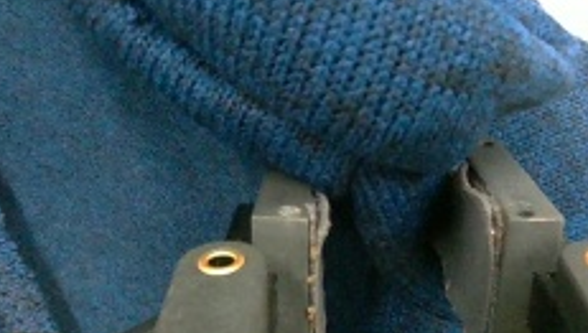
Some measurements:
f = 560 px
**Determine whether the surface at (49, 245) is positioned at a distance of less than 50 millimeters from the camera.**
no

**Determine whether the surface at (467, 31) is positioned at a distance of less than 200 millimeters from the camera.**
yes

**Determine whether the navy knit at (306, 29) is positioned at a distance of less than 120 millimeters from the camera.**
yes

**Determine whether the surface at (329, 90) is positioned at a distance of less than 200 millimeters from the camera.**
yes

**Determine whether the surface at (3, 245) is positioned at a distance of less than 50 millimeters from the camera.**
no

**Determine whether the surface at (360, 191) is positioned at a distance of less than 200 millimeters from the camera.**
yes

